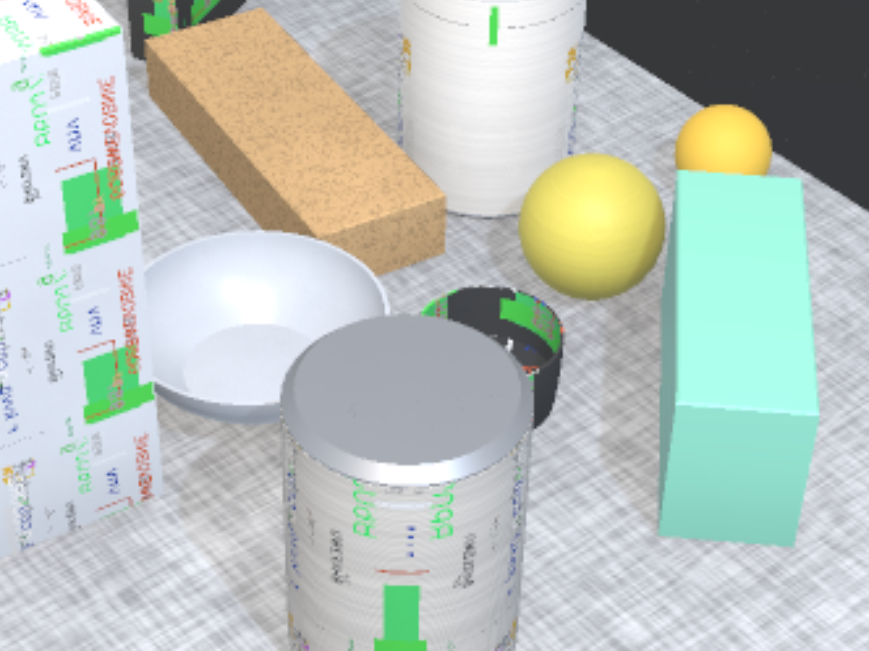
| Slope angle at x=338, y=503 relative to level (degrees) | 90° |
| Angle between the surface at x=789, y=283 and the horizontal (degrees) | 0° |
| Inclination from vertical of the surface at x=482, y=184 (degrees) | 0° |
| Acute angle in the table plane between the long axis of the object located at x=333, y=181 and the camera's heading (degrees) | 32° |
